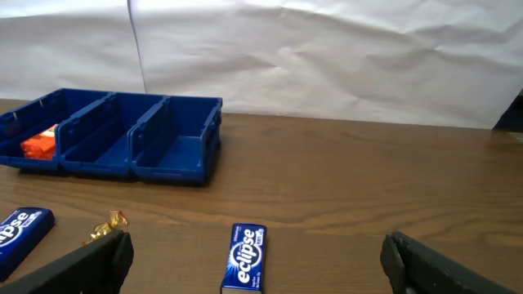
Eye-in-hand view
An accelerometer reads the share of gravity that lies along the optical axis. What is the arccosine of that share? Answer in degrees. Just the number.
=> 60
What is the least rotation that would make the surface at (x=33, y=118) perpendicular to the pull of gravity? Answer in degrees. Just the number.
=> 88
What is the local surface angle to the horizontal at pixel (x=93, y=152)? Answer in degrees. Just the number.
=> 89
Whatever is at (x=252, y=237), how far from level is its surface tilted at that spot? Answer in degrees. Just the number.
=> 5
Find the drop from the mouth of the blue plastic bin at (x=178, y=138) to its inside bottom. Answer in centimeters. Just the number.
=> 8
